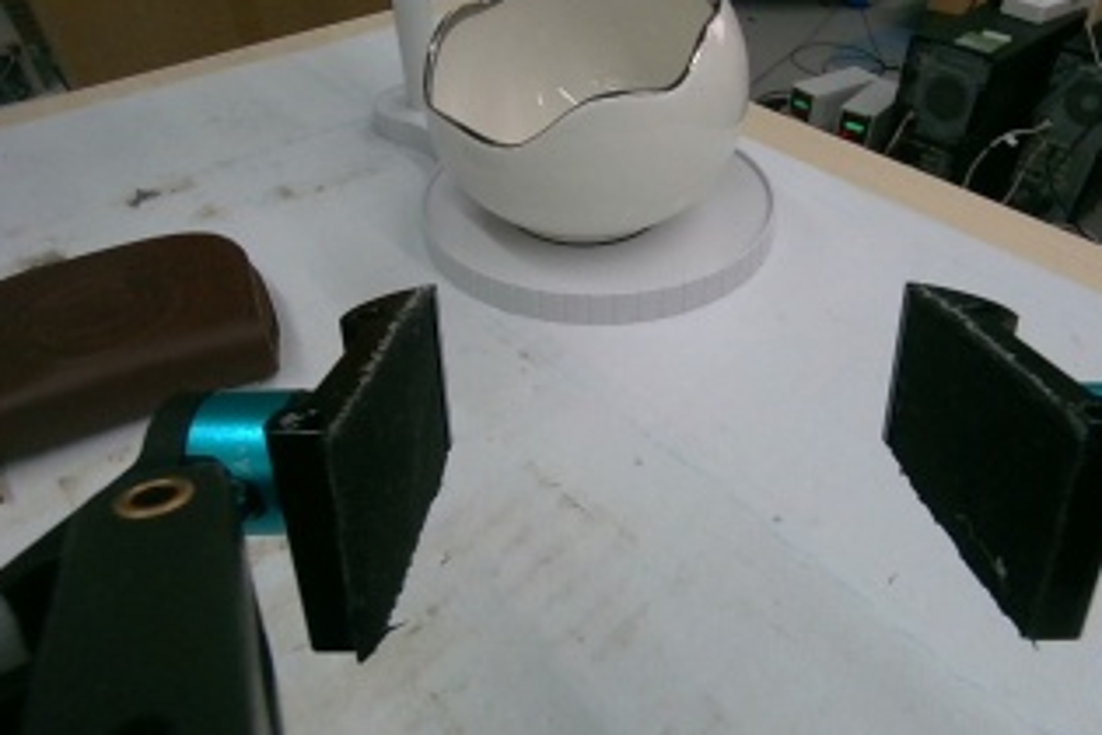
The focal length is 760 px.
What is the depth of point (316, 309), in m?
0.321
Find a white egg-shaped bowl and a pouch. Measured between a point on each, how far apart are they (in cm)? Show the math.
White egg-shaped bowl: pixel (585, 75), depth ≈ 35.7 cm
Pouch: pixel (131, 323), depth ≈ 27.1 cm
Difference across the image ≈ 20.2 cm
Depth difference = 35.7 − 27.1 = 8.6 cm
Straight-line distance = √(difference across the image² + depth difference²) = √(20.2² + 8.6²) = 22.0 cm
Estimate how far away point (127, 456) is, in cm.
26.1
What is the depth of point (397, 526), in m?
0.092
